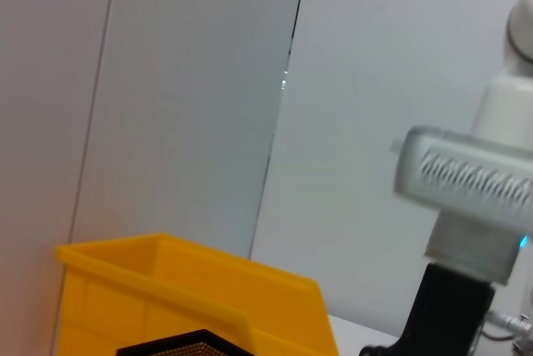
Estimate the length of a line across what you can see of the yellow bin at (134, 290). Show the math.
Real span ~ 22.8 cm
Opposite edges: (61, 317), (327, 317)
Apparent span = 327 - 61 = 266 px
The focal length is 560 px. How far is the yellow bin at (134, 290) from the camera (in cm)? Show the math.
Depth = focal length * real span / apparent span = 560 * 22.8 / 266 = 48.0 cm
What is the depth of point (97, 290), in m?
0.461
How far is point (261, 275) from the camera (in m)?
0.537
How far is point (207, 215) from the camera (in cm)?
75.1
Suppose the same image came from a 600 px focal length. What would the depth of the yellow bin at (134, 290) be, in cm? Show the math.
Depth = focal length * real span / apparent span = 600 * 22.8 / 266 = 51.4 cm
